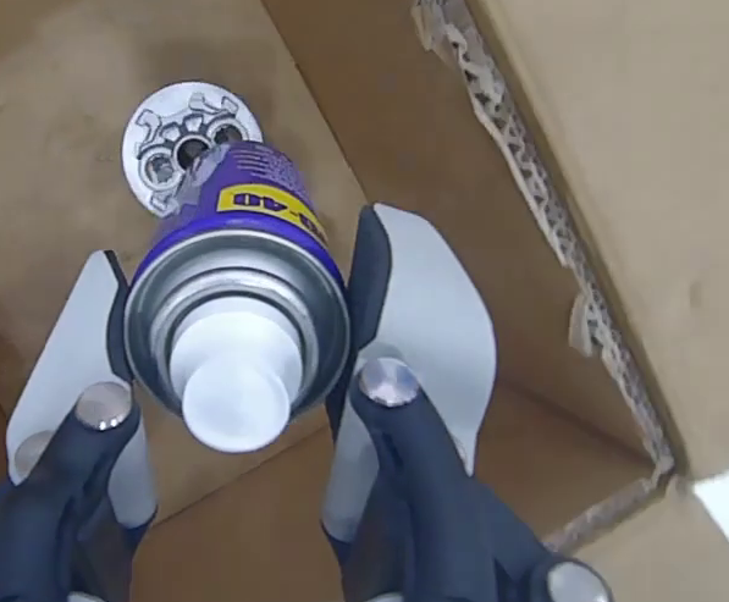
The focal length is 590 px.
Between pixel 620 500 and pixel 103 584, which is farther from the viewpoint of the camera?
pixel 620 500

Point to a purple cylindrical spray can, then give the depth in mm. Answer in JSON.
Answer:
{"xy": [244, 222], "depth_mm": 108}

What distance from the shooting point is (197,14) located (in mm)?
268

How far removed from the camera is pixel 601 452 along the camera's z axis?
213mm

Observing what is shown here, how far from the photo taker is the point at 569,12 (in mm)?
147

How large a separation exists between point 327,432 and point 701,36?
0.754 ft

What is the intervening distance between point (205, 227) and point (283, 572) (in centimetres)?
17.6

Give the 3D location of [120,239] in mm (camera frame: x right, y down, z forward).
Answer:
(-120, -25, 275)

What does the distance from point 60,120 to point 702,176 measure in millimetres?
257

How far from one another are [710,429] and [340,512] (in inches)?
5.05

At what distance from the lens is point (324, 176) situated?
296 mm

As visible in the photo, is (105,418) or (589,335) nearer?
(105,418)

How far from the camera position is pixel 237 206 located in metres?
0.112

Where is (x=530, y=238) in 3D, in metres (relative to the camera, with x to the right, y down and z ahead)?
(0.047, -0.016, 0.182)

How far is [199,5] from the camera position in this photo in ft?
0.877

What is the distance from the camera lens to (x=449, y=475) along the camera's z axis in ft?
0.271

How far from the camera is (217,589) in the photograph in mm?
242

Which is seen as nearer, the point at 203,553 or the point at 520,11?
the point at 520,11
